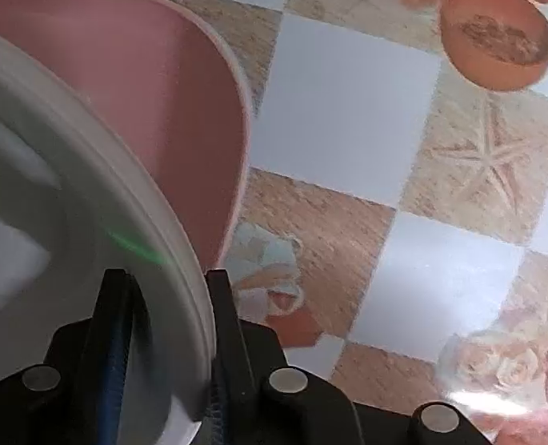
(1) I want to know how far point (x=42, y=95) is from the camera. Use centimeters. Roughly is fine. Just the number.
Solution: 7
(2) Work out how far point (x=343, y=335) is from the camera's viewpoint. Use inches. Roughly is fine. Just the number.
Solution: 11
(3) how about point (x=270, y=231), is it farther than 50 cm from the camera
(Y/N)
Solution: N
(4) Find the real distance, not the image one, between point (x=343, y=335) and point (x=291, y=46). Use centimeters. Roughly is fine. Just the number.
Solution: 15
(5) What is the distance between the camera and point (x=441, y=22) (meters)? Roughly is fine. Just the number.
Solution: 0.21
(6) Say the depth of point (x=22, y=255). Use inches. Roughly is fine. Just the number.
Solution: 5
